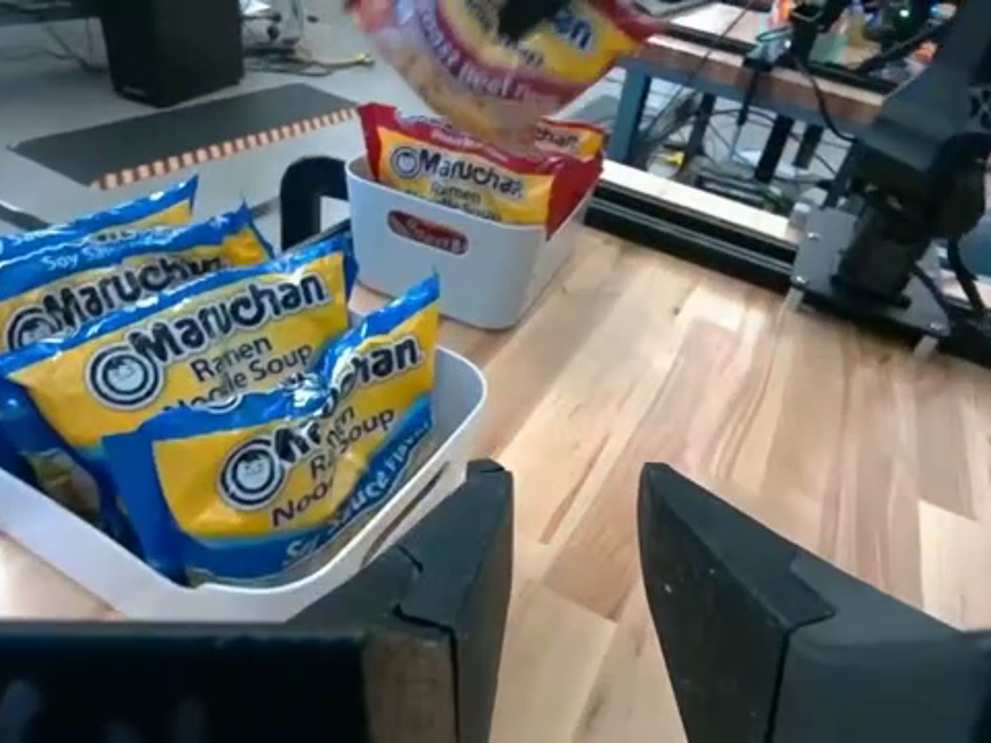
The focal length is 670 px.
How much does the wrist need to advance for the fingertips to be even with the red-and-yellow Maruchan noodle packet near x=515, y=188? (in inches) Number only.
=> 13
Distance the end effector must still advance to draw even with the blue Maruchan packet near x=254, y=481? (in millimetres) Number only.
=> 83
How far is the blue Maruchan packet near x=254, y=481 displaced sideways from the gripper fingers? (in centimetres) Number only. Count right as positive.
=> -9
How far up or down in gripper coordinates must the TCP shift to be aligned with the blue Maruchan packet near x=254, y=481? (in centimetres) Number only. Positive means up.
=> -4
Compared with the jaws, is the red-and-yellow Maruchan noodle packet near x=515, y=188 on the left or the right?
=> left
